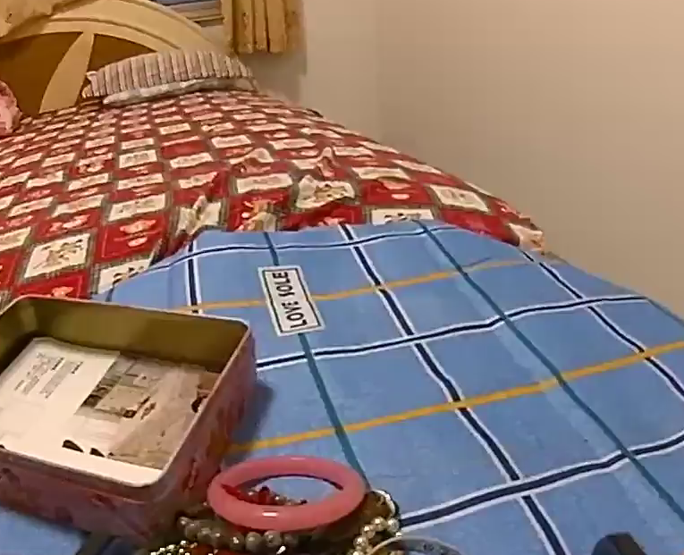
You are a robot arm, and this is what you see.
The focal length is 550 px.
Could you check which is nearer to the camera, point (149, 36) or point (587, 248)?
Point (587, 248) is closer.
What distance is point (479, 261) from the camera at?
It's 19.4 inches away.
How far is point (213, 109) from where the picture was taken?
59.3 inches or so.
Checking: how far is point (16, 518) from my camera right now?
Its depth is about 9.6 inches.
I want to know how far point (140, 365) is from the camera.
14.6 inches from the camera.
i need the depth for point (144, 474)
The camera is 11.0 inches from point (144, 474).
